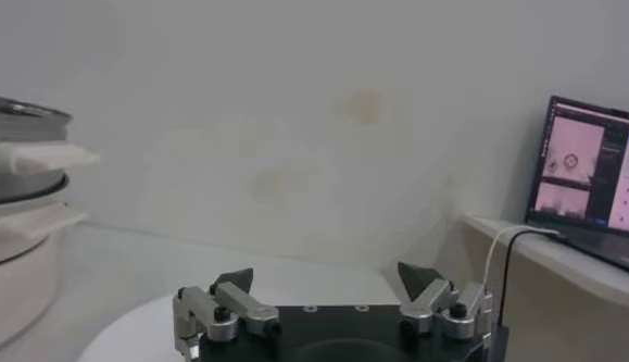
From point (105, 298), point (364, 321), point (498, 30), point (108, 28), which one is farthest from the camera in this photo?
point (498, 30)

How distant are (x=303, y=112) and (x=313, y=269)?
0.980ft

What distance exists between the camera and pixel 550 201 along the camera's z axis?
0.716 meters

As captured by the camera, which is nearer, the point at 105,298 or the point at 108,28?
the point at 105,298

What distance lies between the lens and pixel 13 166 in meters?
0.282

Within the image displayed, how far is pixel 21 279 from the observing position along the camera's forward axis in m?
0.333

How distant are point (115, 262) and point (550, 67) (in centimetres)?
88.6

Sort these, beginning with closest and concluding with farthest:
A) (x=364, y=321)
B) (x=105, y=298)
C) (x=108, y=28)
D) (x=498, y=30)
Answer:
(x=364, y=321) → (x=105, y=298) → (x=108, y=28) → (x=498, y=30)

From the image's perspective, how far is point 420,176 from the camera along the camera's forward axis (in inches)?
28.85

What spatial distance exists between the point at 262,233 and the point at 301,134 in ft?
0.684

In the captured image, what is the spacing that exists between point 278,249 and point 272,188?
124 mm

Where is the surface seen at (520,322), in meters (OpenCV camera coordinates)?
(0.462, 0.316, 0.790)

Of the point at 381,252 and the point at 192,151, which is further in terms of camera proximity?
the point at 381,252

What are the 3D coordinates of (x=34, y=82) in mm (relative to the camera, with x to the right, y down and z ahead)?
(-498, -175, 629)

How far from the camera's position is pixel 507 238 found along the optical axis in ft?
1.934

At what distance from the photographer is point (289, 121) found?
0.684 metres

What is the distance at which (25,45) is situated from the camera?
622 mm

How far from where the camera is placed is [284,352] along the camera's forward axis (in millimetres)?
134

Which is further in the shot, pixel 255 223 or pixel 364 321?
pixel 255 223

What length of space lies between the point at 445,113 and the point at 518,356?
577 millimetres

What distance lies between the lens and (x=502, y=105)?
73.3 centimetres

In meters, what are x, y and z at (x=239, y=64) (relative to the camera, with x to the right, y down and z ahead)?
(-0.138, -0.213, 0.661)

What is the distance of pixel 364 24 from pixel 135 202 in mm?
545
